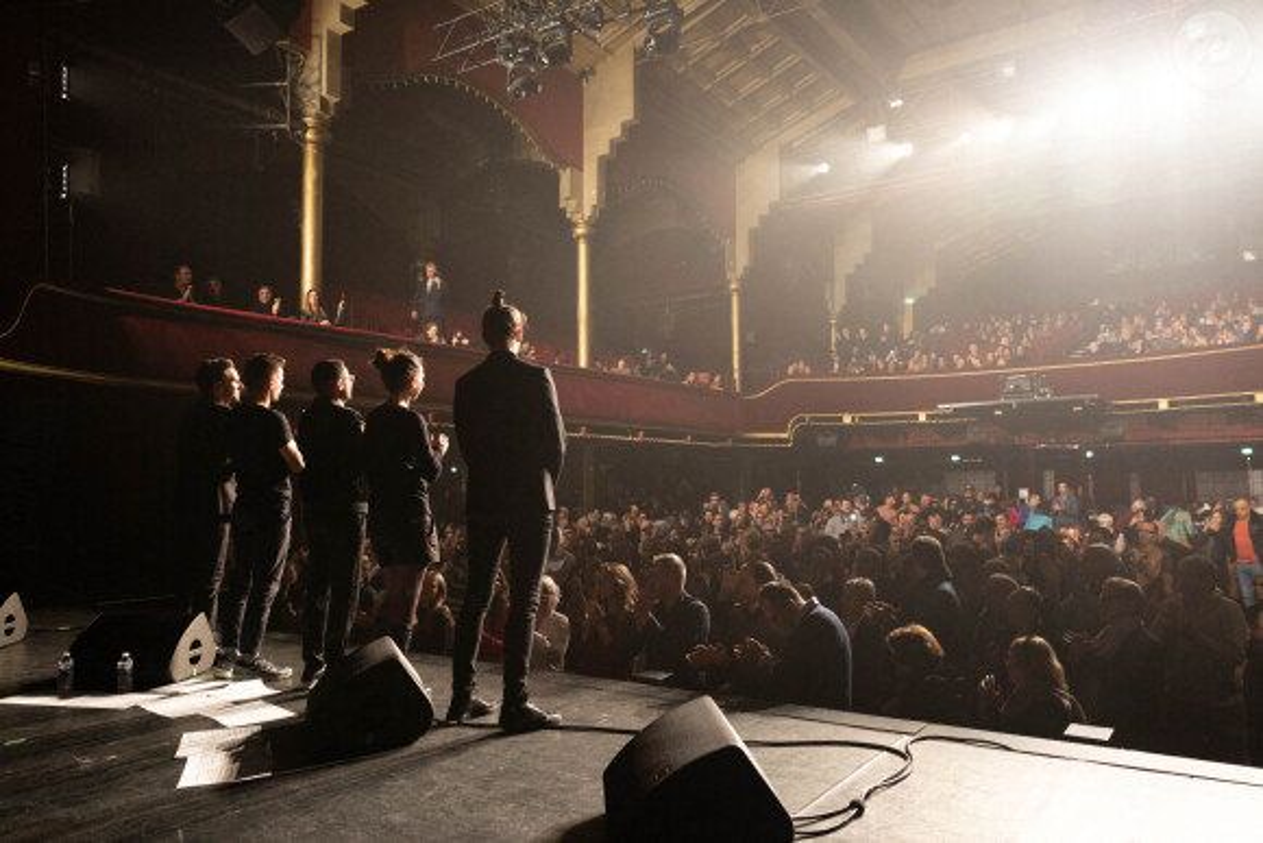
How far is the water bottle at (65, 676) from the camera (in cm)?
335.0
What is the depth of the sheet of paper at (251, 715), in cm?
305.0
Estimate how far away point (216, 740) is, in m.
2.73
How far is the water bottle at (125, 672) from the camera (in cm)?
339.6
